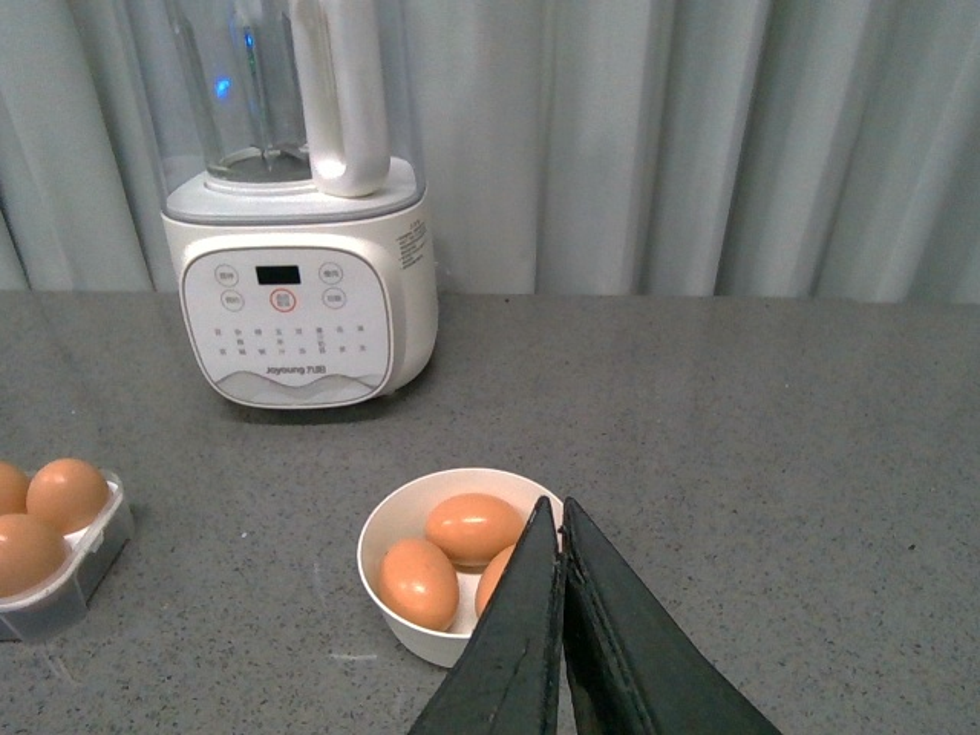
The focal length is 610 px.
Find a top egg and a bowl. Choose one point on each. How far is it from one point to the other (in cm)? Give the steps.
Top egg: at (66, 490), depth ≈ 35.6 cm
Bowl: at (400, 516), depth ≈ 35.5 cm
Difference in the image plane ≈ 19.8 cm
Depth difference = 35.6 - 35.5 = 0.1 cm
Distance = sqrt(difference in the image plane^2 + depth difference^2) = sqrt(19.8^2 + 0.1^2) = 19.8 cm
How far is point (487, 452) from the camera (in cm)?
46.6
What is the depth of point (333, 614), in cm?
34.1
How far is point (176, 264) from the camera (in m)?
0.445
